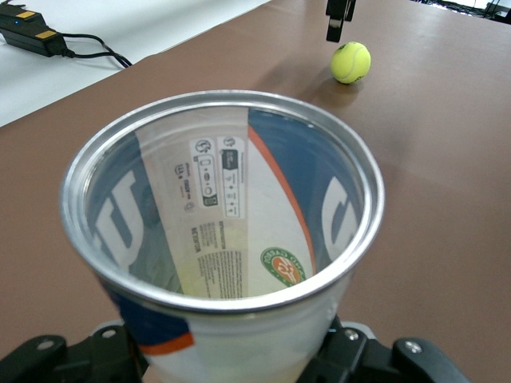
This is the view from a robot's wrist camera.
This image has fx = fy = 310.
Query: how far is the can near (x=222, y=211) off the gripper line vertically in the hand cam
Result: Measured in the wrist cam image, the can's vertical distance from the end effector's aim line is 54 mm up.
Query: Sideways move to line up with the can, please.
Result: Laterally, the can lies away from the gripper tips by 8 mm left.
